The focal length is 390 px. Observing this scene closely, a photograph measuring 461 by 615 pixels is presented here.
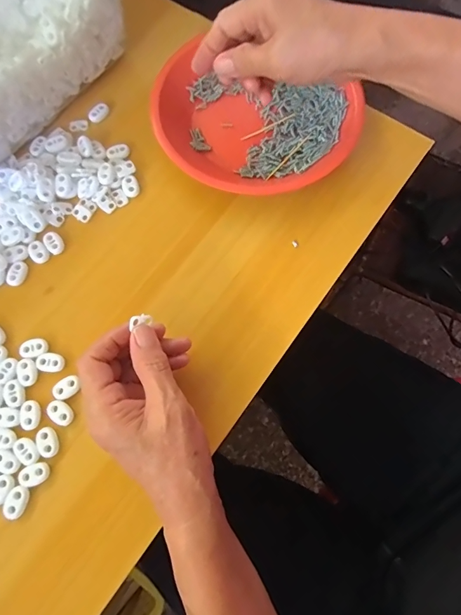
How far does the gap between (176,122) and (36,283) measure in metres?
0.201

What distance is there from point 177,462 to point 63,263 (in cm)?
21.1

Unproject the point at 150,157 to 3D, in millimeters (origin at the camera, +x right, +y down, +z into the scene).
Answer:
(-78, -144, 380)

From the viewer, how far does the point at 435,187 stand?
55.4cm

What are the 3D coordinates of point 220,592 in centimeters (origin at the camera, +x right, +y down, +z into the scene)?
(-0.7, 17.8, 24.6)

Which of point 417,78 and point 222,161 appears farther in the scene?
point 222,161

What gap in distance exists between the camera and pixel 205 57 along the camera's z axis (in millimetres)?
335

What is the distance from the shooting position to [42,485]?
30.1cm

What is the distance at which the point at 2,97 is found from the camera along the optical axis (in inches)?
12.92

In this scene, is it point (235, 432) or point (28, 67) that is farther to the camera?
point (235, 432)

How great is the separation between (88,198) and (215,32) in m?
0.178

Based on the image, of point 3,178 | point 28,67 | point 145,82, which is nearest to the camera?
point 28,67

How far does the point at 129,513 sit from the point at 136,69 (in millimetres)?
430

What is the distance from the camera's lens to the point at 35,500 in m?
0.301

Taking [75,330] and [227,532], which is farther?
[75,330]

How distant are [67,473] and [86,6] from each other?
1.280 feet

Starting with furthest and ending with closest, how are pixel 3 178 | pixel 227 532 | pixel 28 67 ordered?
pixel 3 178
pixel 28 67
pixel 227 532

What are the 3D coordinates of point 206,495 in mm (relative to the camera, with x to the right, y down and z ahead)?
(-16, 120, 252)

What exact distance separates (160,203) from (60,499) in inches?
10.26

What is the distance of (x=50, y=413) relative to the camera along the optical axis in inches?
12.24

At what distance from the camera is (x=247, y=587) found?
0.267 m

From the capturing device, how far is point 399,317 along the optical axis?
0.879m

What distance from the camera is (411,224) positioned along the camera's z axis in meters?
0.548
